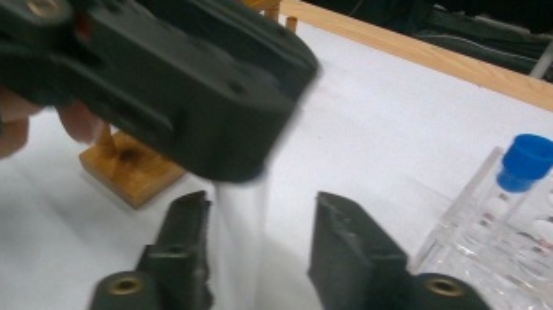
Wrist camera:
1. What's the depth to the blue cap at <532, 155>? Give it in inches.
5.5 in
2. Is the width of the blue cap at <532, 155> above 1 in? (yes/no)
no
